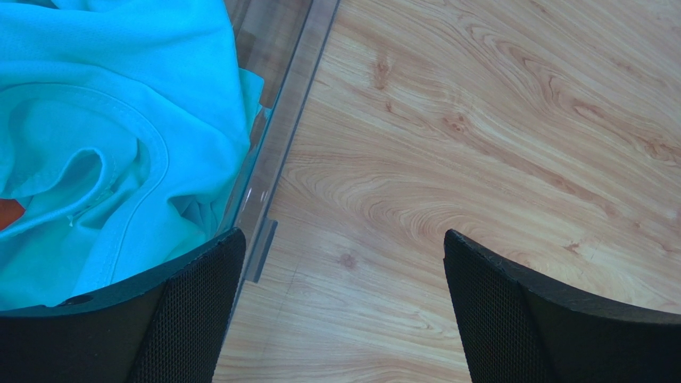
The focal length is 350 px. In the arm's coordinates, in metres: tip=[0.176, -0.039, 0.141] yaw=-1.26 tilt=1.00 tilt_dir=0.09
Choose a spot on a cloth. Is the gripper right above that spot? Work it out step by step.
Cloth: at (129, 93)
Spot straight below the gripper: (290, 231)
Error right in the picture ~ -0.105 m
Error up in the picture ~ 0.079 m
Picture right, in the arm's axes = (cos(yaw), sin(yaw)) = (cos(-1.26), sin(-1.26)) = (0.306, -0.952)
Picture up, in the arm's axes = (-sin(yaw), cos(yaw)) = (0.952, 0.306)
Move = error right * picture right + error up * picture up = -0.105 * (0.306, -0.952) + 0.079 * (0.952, 0.306) = (0.043, 0.124) m
Goal = tip + move = (0.176, -0.039) + (0.043, 0.124) = (0.219, 0.085) m
Length of the move = sqrt(0.043**2 + 0.124**2) = 0.131 m
Lined up (within 0.02 m)? 0.131 >= 0.02, so no
